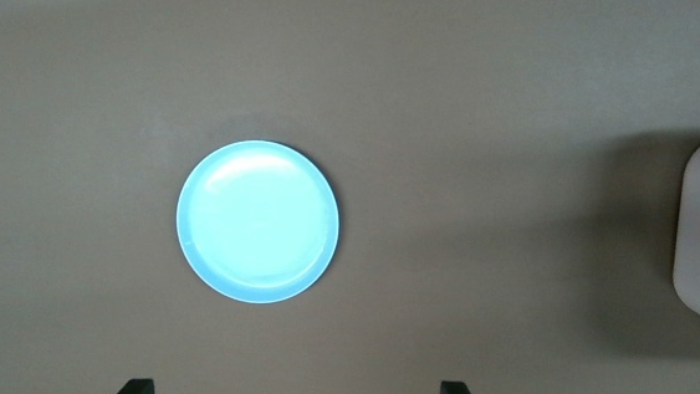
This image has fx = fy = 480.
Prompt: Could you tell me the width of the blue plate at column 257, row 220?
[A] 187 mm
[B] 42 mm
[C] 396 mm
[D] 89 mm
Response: A

